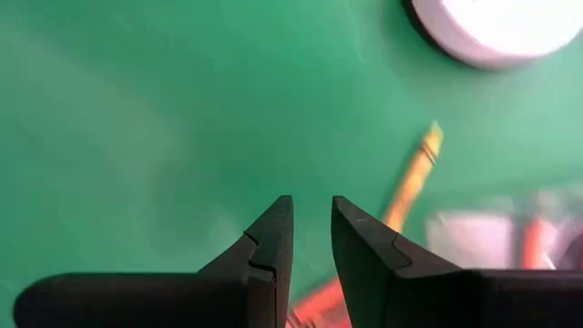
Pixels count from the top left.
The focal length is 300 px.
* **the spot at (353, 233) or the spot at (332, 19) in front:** The spot at (353, 233)
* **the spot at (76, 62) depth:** 17.6 centimeters
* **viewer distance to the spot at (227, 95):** 18.7 centimeters
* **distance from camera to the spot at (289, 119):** 19.1 centimeters
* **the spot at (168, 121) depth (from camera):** 18.2 centimeters
